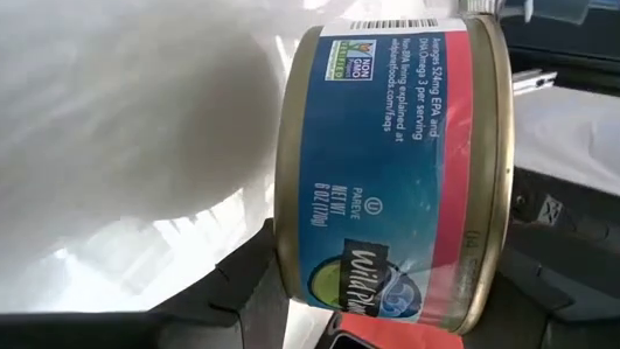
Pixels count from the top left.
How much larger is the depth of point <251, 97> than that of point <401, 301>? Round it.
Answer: about 4 cm
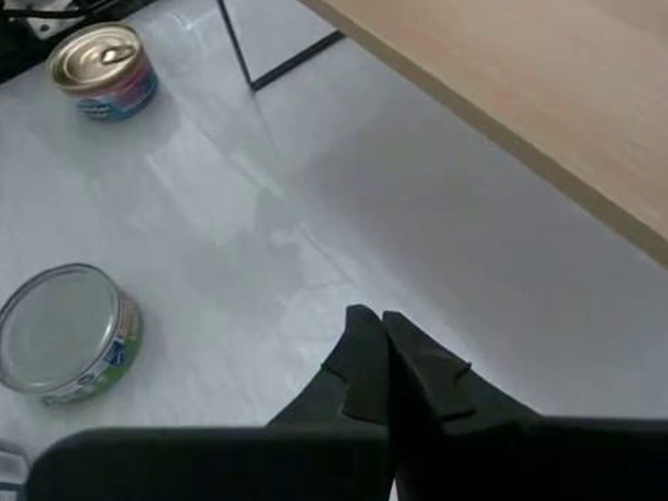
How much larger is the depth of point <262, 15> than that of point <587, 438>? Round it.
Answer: about 44 cm
